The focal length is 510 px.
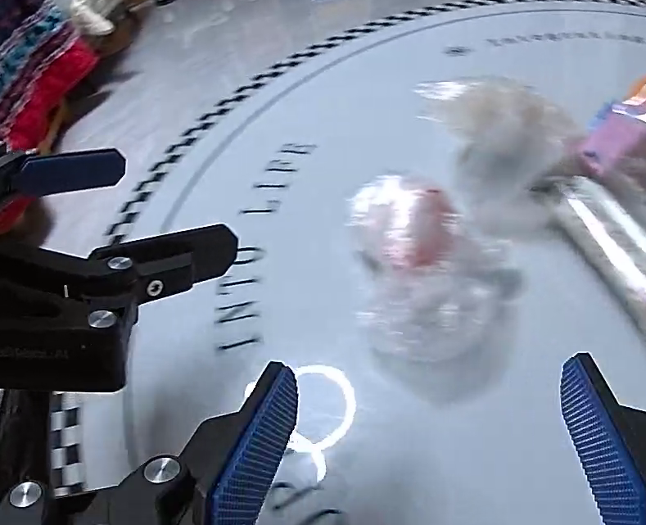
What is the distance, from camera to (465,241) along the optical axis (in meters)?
0.24

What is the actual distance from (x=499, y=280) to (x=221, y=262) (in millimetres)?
149

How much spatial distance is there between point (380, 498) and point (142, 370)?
0.484ft

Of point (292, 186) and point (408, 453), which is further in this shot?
point (292, 186)

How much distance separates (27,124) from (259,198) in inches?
50.76

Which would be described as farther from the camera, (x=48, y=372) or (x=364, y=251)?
(x=364, y=251)

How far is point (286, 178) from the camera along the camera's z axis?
13.60 inches

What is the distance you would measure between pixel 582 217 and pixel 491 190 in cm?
7.4

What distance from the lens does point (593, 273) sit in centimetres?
23.1

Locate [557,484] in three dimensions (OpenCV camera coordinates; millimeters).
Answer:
(89, 91, 171)

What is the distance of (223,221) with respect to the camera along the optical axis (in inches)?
13.01

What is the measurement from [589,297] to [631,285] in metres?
0.03

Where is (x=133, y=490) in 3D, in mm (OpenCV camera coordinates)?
(-34, 38, 75)

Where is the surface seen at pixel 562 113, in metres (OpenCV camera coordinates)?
(0.145, -0.093, 0.275)

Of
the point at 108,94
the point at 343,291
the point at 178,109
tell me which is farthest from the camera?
the point at 108,94

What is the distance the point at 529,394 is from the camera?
200 mm

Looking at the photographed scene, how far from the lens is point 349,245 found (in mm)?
288

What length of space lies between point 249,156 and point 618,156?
0.26 meters

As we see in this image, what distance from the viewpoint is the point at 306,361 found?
0.796ft

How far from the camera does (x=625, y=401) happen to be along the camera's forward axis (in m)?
0.18

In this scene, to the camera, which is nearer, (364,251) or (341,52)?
(364,251)

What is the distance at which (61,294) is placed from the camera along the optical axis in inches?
4.94

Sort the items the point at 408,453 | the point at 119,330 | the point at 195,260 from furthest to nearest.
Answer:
the point at 408,453 > the point at 195,260 > the point at 119,330
